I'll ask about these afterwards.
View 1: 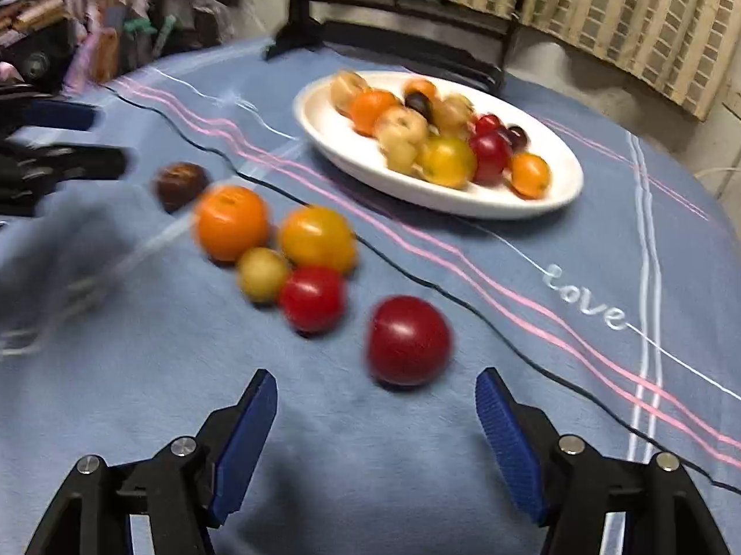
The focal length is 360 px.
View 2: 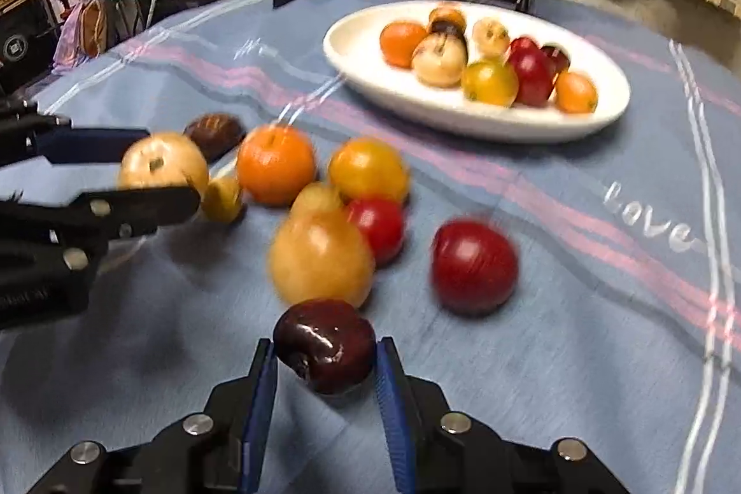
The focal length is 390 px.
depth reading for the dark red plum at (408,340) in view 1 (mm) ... 138
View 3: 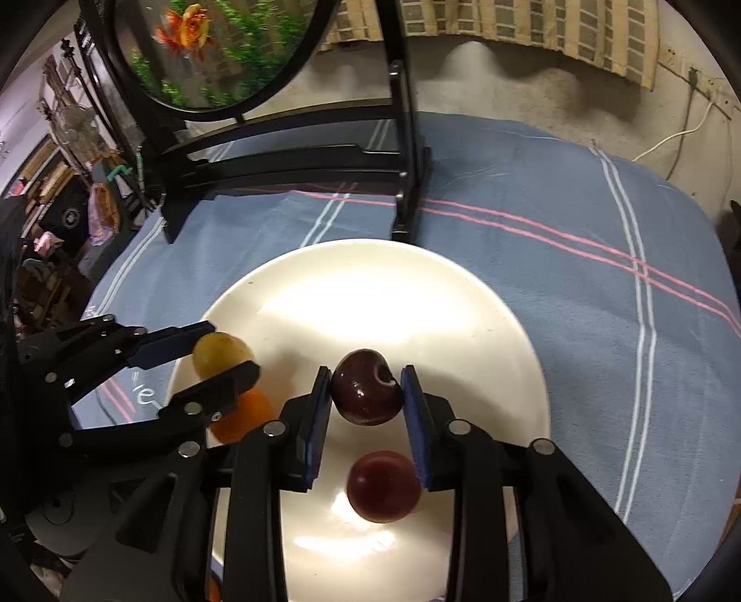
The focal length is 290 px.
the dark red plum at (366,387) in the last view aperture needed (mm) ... 25
